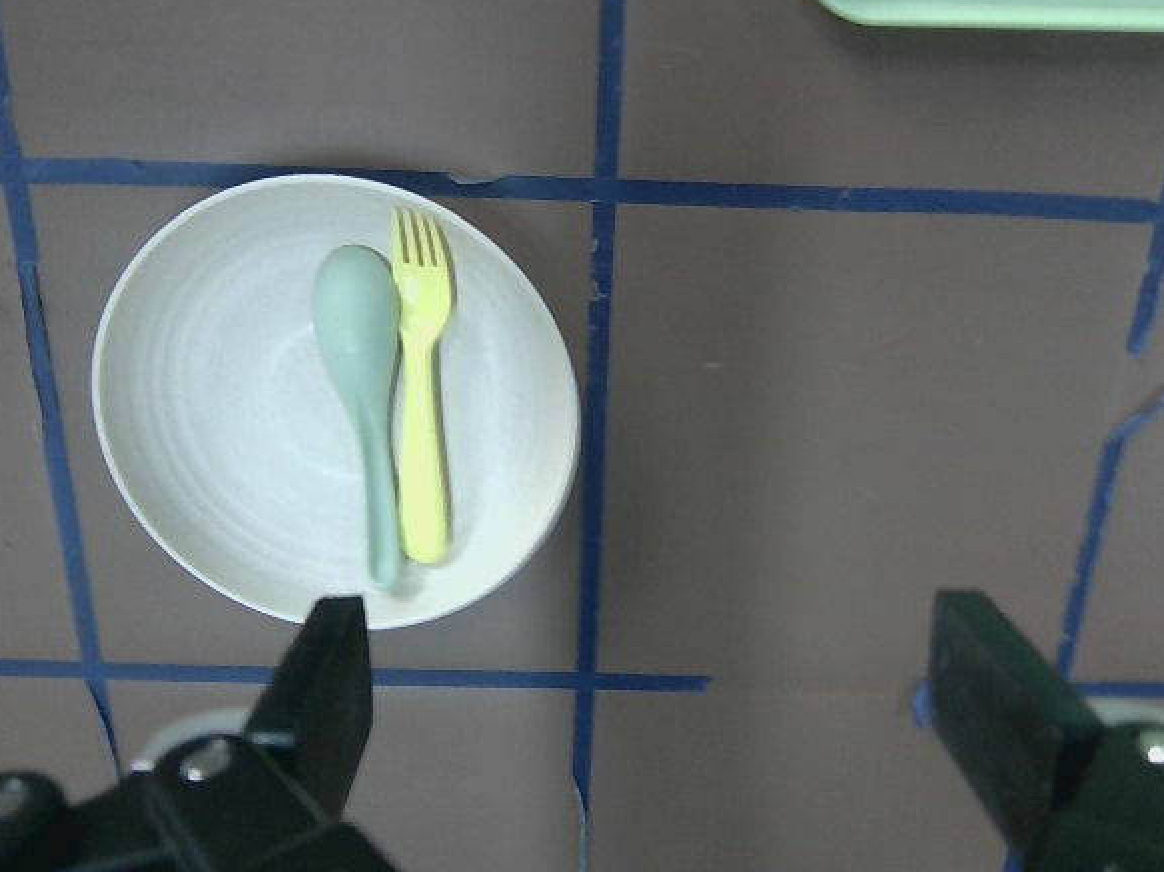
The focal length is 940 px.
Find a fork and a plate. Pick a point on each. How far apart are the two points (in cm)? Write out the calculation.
Fork: at (423, 275), depth: about 38.6 cm
Plate: at (223, 425), depth: about 41.5 cm
Offset in the image plane: about 11.3 cm
Depth offset = 41.5 - 38.6 = 2.9 cm
Distance = sqrt(offset in the image plane^2 + depth offset^2) = sqrt(11.3^2 + 2.9^2) = 11.7 cm
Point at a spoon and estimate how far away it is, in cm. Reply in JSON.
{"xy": [355, 299], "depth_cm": 38.6}
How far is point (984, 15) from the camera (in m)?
0.361
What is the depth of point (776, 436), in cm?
42.6
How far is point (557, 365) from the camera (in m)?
0.397
